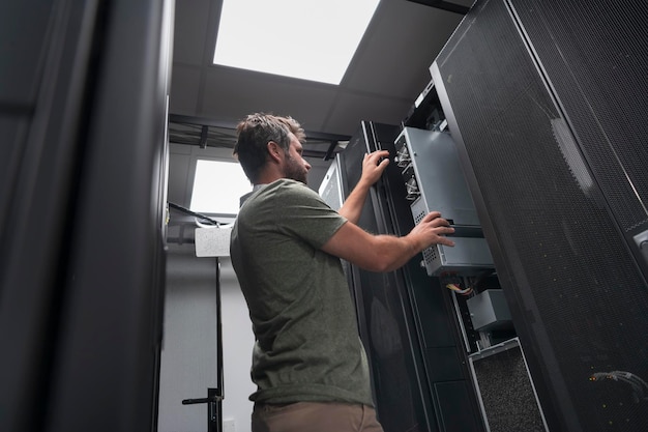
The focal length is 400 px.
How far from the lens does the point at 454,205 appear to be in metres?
1.26

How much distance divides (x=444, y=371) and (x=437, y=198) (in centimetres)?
52

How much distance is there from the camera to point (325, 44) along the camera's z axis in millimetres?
2178

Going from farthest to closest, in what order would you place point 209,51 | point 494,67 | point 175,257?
point 175,257 > point 209,51 > point 494,67

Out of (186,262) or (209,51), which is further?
(186,262)

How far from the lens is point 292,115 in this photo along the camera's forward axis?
2652 mm

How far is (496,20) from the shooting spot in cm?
100

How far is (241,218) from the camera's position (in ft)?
3.35

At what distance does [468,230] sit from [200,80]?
1779 millimetres

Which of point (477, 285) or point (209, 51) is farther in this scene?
point (209, 51)

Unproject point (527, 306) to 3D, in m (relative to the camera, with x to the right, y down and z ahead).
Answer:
(0.43, 0.19, 0.86)

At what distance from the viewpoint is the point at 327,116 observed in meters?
2.70

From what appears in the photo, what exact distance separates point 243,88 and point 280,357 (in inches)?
76.1

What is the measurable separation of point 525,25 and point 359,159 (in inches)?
31.7

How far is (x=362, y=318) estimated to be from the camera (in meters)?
1.53

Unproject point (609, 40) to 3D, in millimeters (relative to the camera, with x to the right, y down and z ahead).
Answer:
(511, -313, 722)

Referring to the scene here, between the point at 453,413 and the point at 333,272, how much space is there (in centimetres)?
58

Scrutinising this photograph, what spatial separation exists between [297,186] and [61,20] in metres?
0.78

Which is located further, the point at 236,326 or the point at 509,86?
the point at 236,326

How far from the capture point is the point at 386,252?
3.20ft

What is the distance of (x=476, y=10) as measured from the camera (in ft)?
3.57

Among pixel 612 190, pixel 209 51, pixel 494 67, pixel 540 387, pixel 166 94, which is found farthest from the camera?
pixel 209 51

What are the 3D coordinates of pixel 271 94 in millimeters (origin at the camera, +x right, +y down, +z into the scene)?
(-318, -736, 2449)
